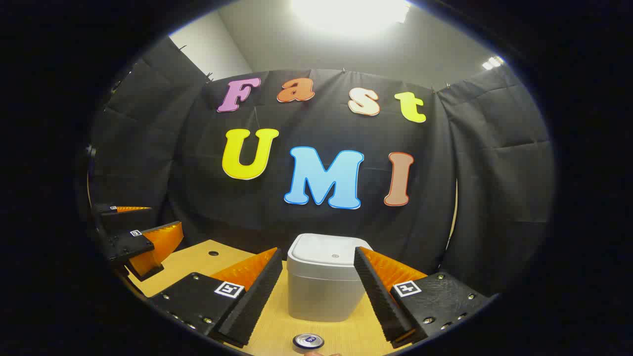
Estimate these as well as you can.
**Question:** what is the distance from camera to the point at column 207, row 205 minus the distance to the bin near column 321, row 291
Roughly is fine. Tell me briefly.
**Answer:** About 45cm further away.

**Question:** Tell me how far it is between the bin near column 321, row 291 and the point at column 272, row 157. Roughly is fine. Tell me briefly.
**Answer:** Straight line: 65cm.

**Question:** Find the depth of the point at column 451, row 161. Roughly is fine. Tell me briefly.
**Answer:** The depth is 63cm.

**Question:** Camera distance of the point at column 424, row 244? Roughly is fine. Tell me briefly.
**Answer:** Roughly 63cm.

**Question:** How far does the point at column 210, row 172 lie from the point of view of this shot? Roughly is fine. Tell me briefly.
**Answer:** I'd say 71cm.

**Question:** What depth would a depth sensor at the camera report for the point at column 272, row 157? Roughly is fine. Tell me briefly.
**Answer:** The point at column 272, row 157 sits about 72cm away.

